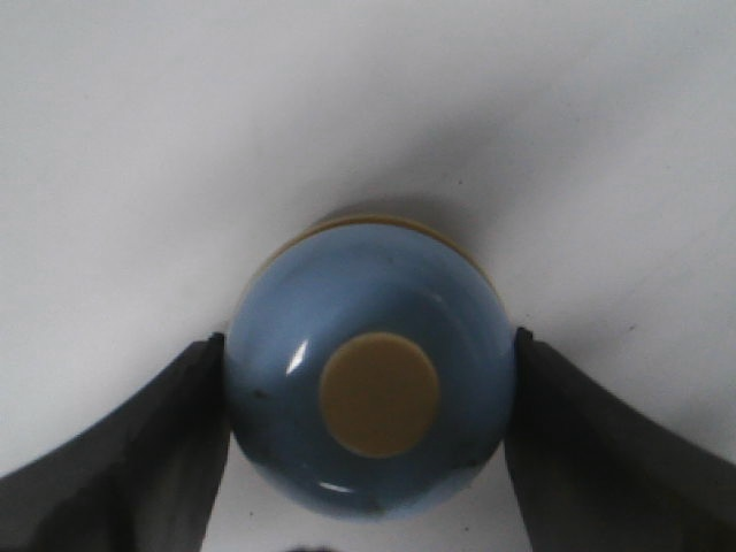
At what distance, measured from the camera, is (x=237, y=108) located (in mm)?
141

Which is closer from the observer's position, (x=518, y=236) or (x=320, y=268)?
(x=320, y=268)

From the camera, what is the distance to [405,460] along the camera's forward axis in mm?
98

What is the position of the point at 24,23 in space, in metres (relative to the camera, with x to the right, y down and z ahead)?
(-0.085, -0.056, 0.140)

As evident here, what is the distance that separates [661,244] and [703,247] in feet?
0.035

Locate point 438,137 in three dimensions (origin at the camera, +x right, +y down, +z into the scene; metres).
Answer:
(0.018, -0.029, 0.143)

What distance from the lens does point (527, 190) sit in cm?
14.3

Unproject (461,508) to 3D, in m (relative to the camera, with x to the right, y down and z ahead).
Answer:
(0.023, 0.064, 0.141)

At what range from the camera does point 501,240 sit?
0.468ft

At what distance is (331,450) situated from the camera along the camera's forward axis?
9.6 cm

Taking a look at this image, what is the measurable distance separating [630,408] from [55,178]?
0.135 meters

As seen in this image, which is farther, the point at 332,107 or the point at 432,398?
the point at 332,107

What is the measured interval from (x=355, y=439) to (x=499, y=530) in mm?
69

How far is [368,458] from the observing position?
0.319 ft

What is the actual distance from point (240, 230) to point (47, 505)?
0.276 ft

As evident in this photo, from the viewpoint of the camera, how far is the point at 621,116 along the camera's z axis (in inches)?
5.69

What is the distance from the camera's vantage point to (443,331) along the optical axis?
97 mm

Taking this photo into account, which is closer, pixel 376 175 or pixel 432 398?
pixel 432 398

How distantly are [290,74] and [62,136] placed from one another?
0.190 feet

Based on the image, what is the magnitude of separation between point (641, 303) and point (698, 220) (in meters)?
0.026

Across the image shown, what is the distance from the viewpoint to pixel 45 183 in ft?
0.458
